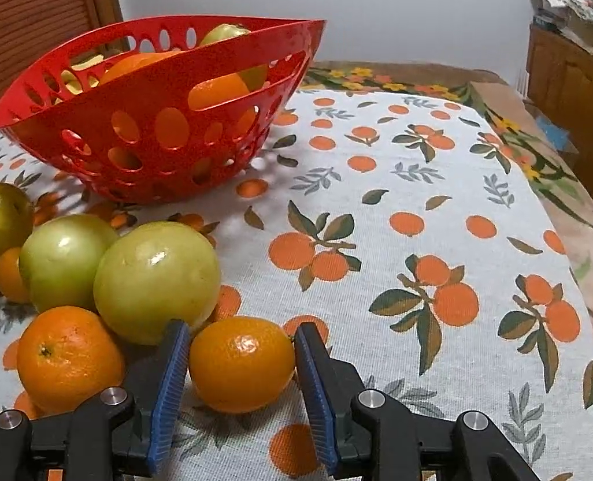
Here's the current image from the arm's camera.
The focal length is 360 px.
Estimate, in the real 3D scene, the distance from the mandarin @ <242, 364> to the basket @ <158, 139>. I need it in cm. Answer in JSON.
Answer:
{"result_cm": 11.0}
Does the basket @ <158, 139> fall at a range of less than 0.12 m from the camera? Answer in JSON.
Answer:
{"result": false}
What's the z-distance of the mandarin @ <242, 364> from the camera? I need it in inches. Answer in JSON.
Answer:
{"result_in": 4.2}
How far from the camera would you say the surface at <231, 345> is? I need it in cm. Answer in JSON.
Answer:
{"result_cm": 11.0}
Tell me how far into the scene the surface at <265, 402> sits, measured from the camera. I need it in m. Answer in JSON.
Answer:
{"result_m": 0.114}
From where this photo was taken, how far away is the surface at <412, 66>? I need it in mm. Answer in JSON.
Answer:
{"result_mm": 1260}
